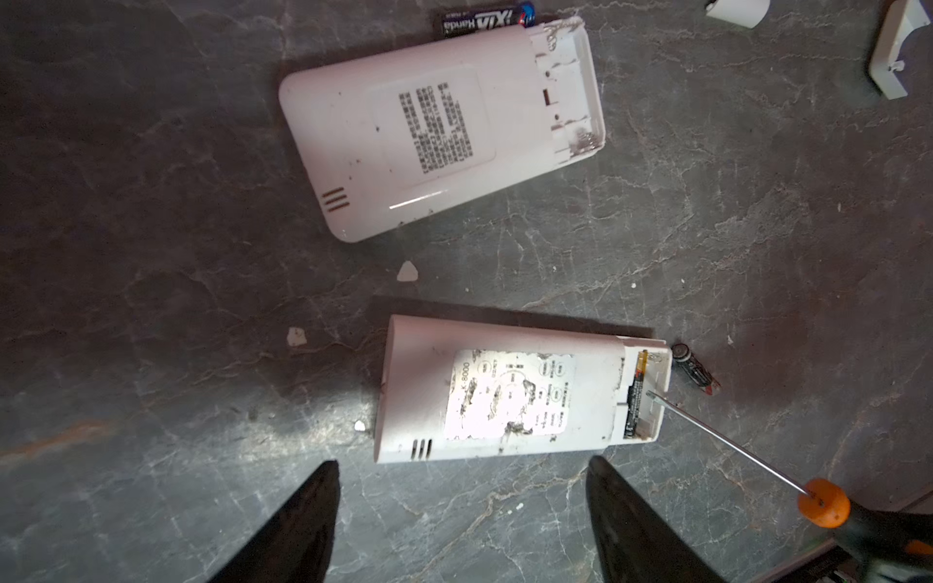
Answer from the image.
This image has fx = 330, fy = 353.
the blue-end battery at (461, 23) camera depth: 13 cm
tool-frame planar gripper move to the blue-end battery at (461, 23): right 0 cm, up 12 cm
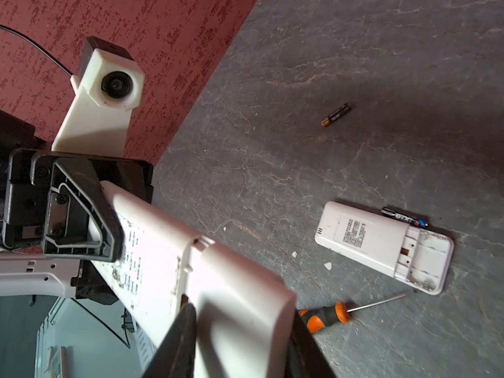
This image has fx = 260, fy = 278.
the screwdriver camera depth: 29 cm
